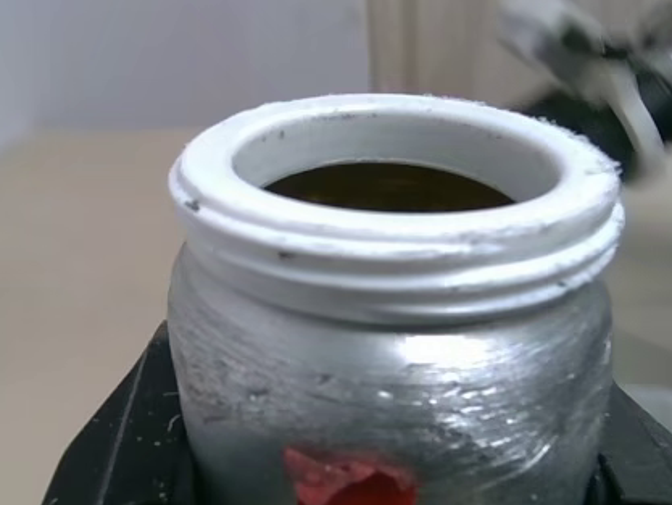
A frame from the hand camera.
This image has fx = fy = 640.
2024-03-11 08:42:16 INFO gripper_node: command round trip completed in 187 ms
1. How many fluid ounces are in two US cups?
16 fluid ounces
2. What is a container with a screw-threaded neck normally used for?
It is used to store things and can be closed with a screw-on cap.
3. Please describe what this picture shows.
A close-up of a scuffed silver container with an open white threaded neck and a red mark on its side, with a blurred pale surface behind it.
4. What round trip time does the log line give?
The round trip took 187 ms.
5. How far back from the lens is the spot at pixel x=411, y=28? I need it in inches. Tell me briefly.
Measured from the camera, the spot at pixel x=411, y=28 is 36.0 inches away.
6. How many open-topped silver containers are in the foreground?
There is one.
